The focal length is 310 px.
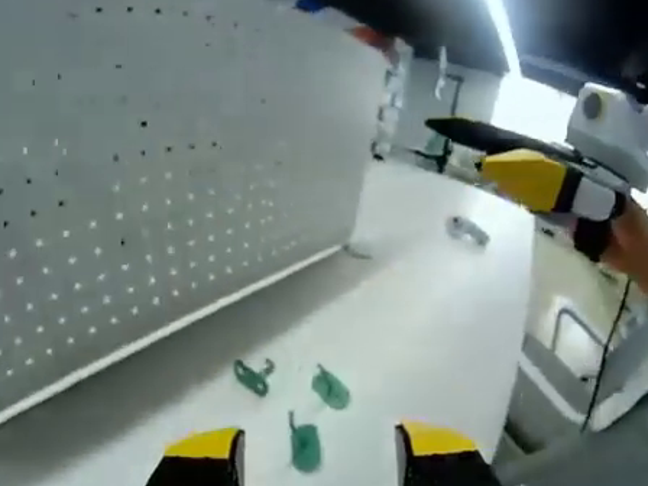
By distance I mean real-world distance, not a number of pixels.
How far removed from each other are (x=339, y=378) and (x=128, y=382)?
220 mm

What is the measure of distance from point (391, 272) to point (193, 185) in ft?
1.194

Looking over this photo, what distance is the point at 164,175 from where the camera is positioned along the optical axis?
24.8 centimetres

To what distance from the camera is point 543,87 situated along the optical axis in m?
3.477

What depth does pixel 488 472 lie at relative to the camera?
5.8cm

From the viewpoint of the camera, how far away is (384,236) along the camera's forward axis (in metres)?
0.677

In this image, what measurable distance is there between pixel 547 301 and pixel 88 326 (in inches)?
111.16

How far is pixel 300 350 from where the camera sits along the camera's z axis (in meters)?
0.326

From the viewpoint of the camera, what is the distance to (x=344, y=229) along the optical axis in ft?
1.864

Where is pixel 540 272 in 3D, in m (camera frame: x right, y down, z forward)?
(2.221, 0.225, 2.587)

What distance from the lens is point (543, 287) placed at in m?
2.301

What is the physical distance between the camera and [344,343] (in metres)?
0.350

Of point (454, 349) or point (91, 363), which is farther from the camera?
point (454, 349)

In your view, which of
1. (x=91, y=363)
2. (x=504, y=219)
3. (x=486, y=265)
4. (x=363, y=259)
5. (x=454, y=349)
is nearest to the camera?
(x=91, y=363)

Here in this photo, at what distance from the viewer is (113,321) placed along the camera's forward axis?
0.805ft

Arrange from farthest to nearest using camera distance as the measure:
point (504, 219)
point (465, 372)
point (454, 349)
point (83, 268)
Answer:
point (504, 219) > point (454, 349) > point (465, 372) > point (83, 268)

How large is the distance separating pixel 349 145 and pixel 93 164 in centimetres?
37.1

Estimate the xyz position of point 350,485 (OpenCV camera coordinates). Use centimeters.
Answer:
(2.3, 19.2, 19.0)

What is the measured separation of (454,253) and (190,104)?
2.000 feet

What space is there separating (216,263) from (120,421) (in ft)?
0.672

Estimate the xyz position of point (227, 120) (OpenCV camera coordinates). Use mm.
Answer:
(-94, -125, 282)

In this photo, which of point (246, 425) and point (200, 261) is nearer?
point (246, 425)

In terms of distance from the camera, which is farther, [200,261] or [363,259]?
[363,259]
